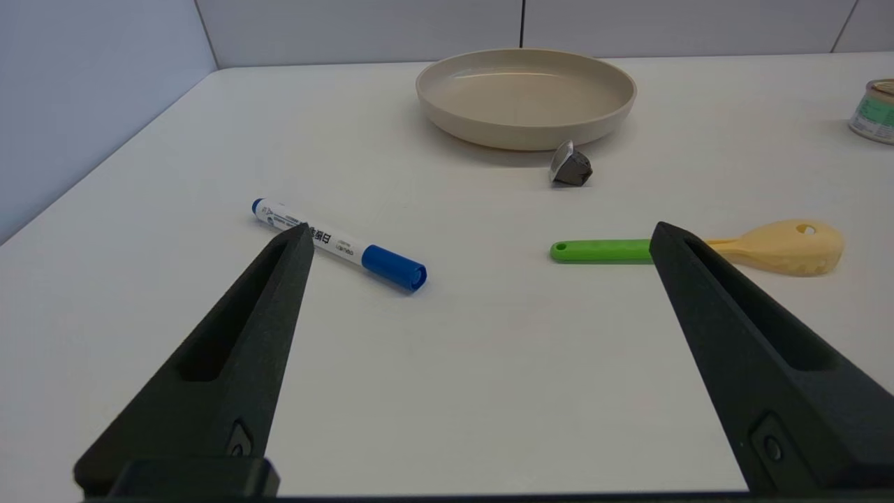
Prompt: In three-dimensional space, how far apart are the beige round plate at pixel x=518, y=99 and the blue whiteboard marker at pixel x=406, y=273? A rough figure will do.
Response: Approximately 12 inches.

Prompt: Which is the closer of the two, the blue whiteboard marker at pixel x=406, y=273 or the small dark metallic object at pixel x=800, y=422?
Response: The small dark metallic object.

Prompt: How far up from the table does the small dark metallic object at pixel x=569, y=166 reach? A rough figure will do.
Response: Approximately 1 inch.

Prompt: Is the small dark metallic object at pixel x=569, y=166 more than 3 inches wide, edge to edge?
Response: No.

